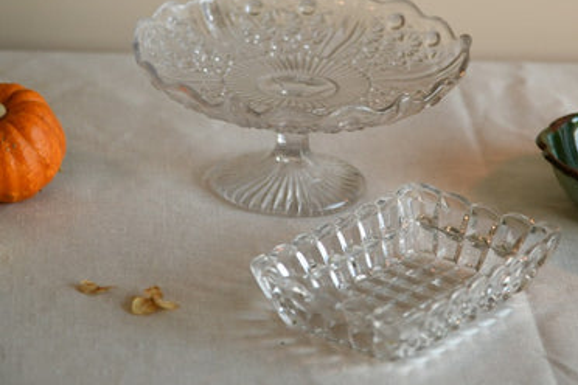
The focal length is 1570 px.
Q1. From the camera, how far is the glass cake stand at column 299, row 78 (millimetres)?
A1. 1036 mm

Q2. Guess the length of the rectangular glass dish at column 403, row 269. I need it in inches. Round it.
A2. 7 in

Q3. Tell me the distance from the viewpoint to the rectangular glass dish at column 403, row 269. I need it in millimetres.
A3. 908 mm

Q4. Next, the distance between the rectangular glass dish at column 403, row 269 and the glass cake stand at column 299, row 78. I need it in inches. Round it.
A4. 7 in

